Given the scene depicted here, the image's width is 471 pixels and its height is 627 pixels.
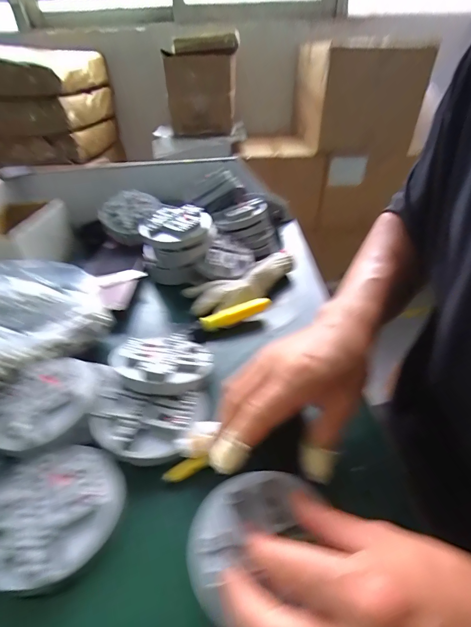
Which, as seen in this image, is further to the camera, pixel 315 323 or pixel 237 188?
pixel 237 188

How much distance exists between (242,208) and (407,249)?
33.2 centimetres

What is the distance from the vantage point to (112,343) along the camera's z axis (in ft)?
1.39

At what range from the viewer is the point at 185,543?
29.0 cm

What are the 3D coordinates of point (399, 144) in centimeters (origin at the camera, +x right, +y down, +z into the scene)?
(73.0, -75.2, 144.2)

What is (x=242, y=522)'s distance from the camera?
237 millimetres

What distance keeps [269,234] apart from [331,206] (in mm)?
1002

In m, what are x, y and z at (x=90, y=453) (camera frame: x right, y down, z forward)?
(-0.128, 0.124, 0.287)

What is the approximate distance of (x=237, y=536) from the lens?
23.1 centimetres

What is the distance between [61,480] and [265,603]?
0.614 feet

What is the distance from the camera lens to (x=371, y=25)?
3.938 feet

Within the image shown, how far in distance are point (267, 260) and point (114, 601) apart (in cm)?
44.5

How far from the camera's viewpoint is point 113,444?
0.28 metres

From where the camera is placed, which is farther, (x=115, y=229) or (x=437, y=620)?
(x=115, y=229)

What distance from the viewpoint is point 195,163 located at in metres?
0.67

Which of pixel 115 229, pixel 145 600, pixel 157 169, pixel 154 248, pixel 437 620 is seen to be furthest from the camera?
pixel 157 169

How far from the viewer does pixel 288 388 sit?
237 millimetres

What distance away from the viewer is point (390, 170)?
1.48 m

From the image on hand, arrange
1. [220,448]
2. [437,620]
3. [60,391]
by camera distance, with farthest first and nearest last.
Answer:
[60,391], [220,448], [437,620]

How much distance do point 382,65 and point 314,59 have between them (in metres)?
0.31

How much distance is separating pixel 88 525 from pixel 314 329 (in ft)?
0.78

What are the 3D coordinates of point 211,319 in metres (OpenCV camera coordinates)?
(-0.032, 0.008, 0.435)
